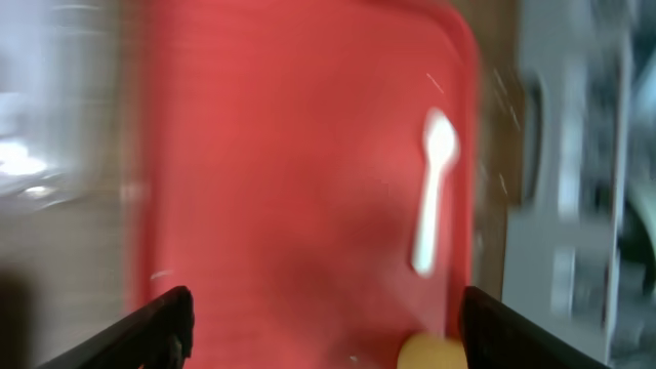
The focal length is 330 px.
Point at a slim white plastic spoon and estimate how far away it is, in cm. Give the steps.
Location: (441, 144)
Endpoints: (428, 277), (444, 115)
Size in the image = sqrt((444 - 428)^2 + (277 - 115)^2) = 163 px
Real size ≈ 16.3 cm
Distance from the camera = focal length * real size / size in the image = 330 * 16.3 / 163 = 33.0 cm
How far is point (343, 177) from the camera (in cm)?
29.5
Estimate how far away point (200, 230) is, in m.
0.25
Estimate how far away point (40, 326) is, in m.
0.22
